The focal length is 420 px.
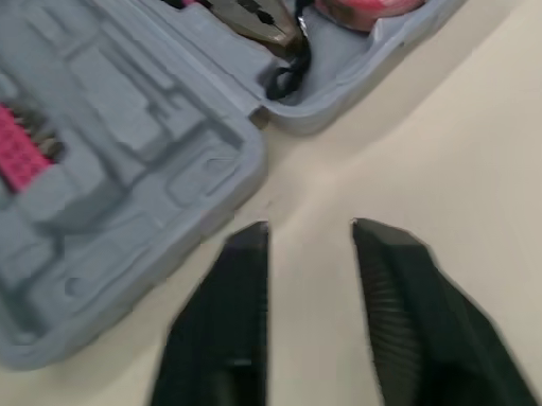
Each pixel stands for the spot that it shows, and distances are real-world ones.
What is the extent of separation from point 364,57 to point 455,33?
49mm

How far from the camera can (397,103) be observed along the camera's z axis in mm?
168

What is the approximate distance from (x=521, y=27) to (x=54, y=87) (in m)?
0.21

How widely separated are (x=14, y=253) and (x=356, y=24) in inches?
6.53

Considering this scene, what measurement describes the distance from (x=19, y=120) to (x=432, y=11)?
17.7 centimetres

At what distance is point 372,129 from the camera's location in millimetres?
166

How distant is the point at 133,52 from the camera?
0.592ft

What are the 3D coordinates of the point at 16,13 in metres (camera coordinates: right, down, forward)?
(-0.132, -0.098, 0.210)

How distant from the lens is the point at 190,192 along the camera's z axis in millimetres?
164

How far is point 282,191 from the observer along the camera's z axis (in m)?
0.16

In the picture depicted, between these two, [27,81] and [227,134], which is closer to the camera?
[227,134]

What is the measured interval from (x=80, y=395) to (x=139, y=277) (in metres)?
0.05

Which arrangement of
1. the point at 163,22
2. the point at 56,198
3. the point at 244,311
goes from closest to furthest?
1. the point at 244,311
2. the point at 56,198
3. the point at 163,22

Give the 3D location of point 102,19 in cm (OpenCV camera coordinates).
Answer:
(-8.0, -8.6, 19.1)

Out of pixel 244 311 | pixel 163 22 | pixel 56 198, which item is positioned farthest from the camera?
pixel 163 22

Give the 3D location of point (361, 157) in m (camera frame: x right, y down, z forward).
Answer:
(0.035, -0.018, 0.163)

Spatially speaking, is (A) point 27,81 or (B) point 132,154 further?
(A) point 27,81

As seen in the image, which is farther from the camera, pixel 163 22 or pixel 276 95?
pixel 163 22

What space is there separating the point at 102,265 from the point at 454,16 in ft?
0.58

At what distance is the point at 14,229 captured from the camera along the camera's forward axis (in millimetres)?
165

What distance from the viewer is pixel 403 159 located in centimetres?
16.0

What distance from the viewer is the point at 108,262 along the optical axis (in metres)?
0.16

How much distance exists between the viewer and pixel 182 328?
6.5 centimetres
